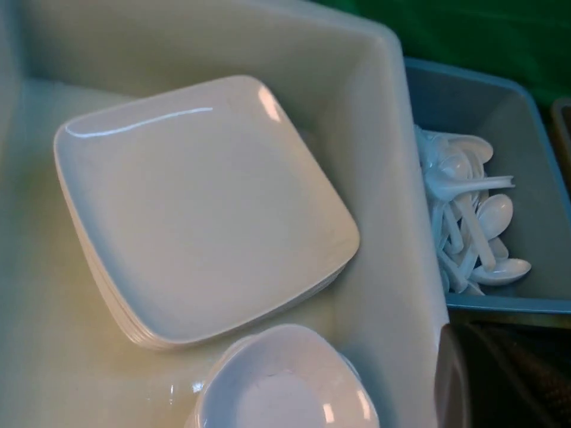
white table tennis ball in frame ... N.
camera depth of pixel (556, 340) ... 584 mm.
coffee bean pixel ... Can't see any coffee bean.
pixel of the plate ... (201, 208)
farther of pixel (317, 101) and pixel (392, 81) ... Pixel (317, 101).
